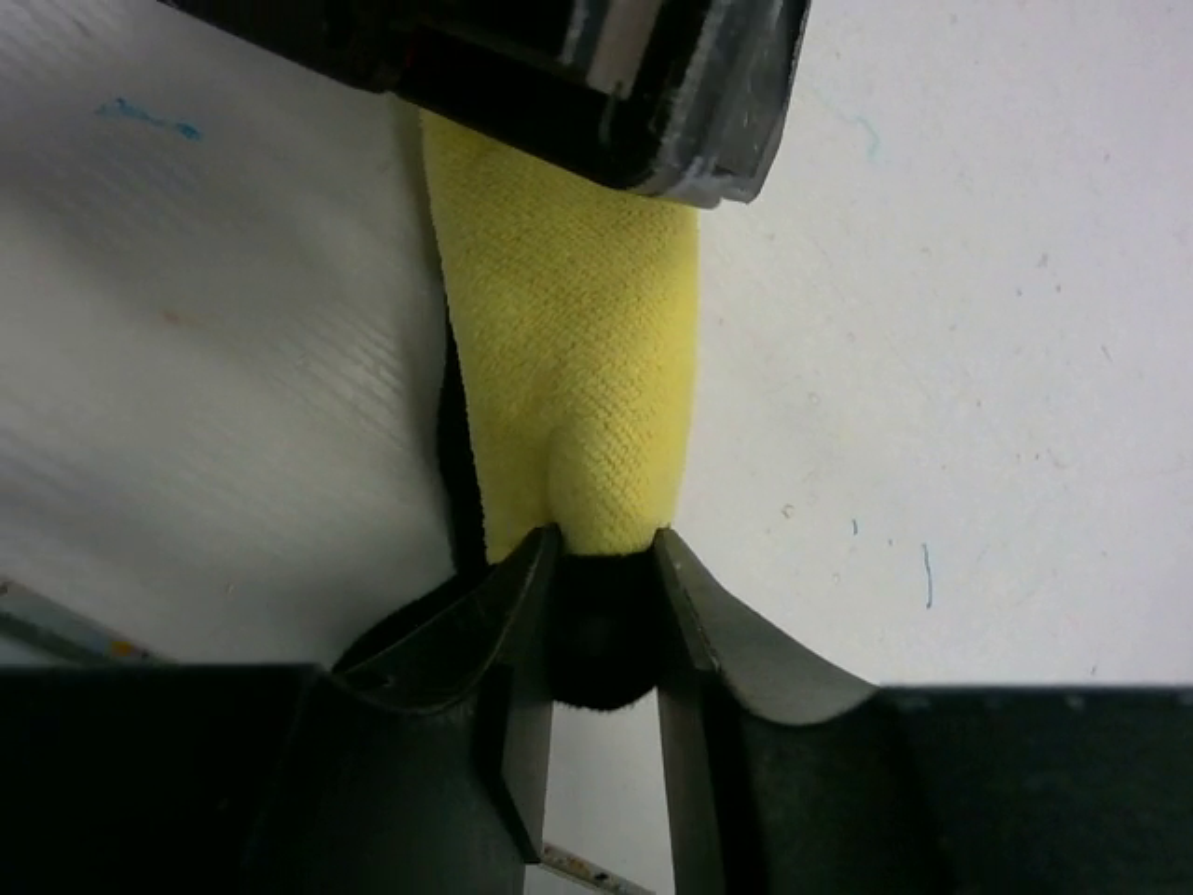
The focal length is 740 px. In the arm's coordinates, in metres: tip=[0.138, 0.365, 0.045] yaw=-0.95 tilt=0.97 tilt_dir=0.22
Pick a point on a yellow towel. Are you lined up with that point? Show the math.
Yellow towel: pixel (578, 355)
Spot straight below the gripper: (604, 547)
Offset right in the picture ≈ -0.008 m
Offset up in the picture ≈ 0.038 m
Picture right, in the arm's axes = (cos(yaw), sin(yaw)) = (cos(-0.95), sin(-0.95)) = (0.582, -0.813)
Picture up, in the arm's axes = (-sin(yaw), cos(yaw)) = (0.813, 0.582)
Move = offset right × picture right + offset up × picture up = -0.008 × (0.582, -0.813) + 0.038 × (0.813, 0.582) = (0.026, 0.029) m
Goal = tip + move = (0.138, 0.365) + (0.026, 0.029) = (0.164, 0.394) m
Length of the move = √(0.026² + 0.029²) = 0.039 m
Lined up (within 0.02 m)? 0.039 ≥ 0.02, so no
